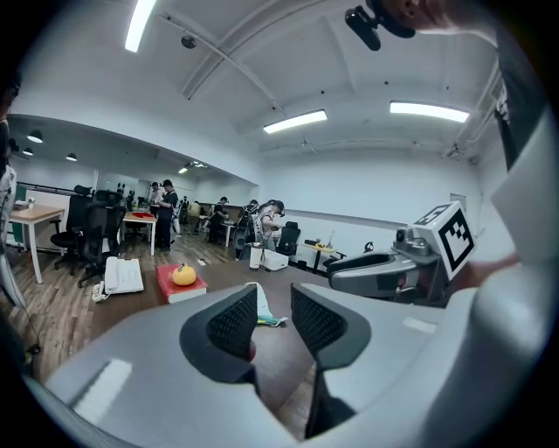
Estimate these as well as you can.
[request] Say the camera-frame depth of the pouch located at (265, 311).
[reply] About 44 centimeters
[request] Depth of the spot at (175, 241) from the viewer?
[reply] About 359 centimeters
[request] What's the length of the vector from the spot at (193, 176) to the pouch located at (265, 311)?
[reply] About 700 centimeters
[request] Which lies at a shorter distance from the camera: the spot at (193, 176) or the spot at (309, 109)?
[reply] The spot at (309, 109)
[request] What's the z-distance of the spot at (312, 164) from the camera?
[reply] About 333 centimeters
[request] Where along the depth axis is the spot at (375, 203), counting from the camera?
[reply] About 242 centimeters
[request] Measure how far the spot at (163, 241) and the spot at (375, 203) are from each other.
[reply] About 496 centimeters
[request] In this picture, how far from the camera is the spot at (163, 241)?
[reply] About 264 centimeters
